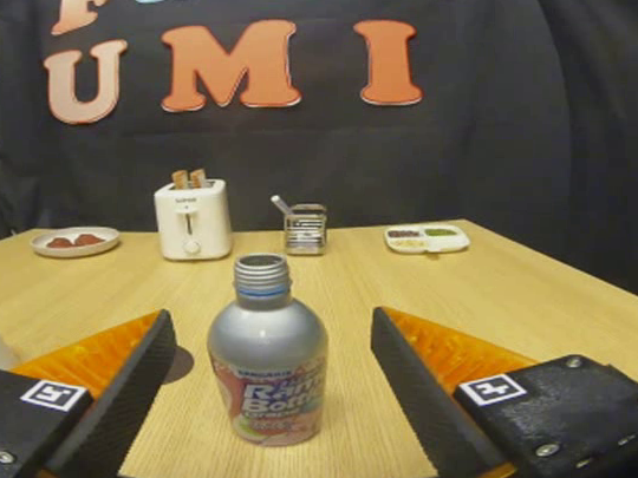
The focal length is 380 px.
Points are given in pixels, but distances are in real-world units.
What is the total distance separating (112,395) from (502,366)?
0.11m

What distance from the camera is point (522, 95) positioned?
0.87m

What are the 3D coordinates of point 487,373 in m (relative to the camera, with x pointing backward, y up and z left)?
(-0.101, -0.049, -0.052)

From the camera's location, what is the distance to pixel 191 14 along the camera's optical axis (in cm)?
79.0

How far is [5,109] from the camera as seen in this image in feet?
2.56

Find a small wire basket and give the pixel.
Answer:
[305,228]

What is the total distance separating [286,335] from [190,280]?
439mm

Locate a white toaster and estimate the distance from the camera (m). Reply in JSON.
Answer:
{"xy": [193, 220], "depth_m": 0.681}

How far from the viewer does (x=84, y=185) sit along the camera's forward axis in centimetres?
91.7

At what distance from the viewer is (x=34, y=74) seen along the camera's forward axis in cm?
80.1

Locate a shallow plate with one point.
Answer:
(75,242)

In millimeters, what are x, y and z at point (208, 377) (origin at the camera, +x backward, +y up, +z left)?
(-326, -153, 96)

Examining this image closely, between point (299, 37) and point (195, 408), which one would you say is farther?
point (299, 37)

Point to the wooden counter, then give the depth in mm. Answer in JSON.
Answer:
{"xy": [533, 298], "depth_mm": 450}

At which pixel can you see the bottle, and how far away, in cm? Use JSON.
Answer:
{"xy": [267, 351], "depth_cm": 19.7}

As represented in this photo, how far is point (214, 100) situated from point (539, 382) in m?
0.96

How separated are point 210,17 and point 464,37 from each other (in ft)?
2.28

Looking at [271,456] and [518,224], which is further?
[518,224]

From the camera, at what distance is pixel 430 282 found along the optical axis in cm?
55.4

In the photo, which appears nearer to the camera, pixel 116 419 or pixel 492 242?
pixel 116 419

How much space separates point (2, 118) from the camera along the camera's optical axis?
2.584ft

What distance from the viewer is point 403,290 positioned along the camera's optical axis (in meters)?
0.53

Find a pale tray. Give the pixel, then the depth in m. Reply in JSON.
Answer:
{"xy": [427, 239], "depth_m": 0.741}
